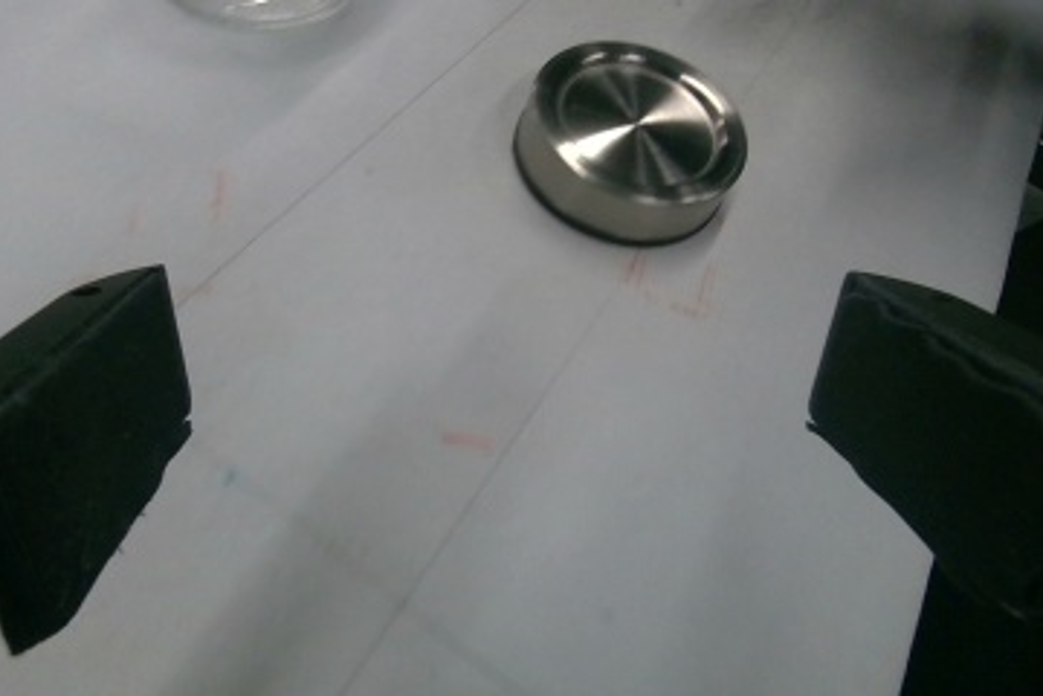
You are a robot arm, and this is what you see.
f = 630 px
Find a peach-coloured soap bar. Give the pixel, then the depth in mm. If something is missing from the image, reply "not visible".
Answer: not visible
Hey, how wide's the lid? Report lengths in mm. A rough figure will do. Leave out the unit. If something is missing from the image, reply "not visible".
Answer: 67
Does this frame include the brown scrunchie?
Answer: no
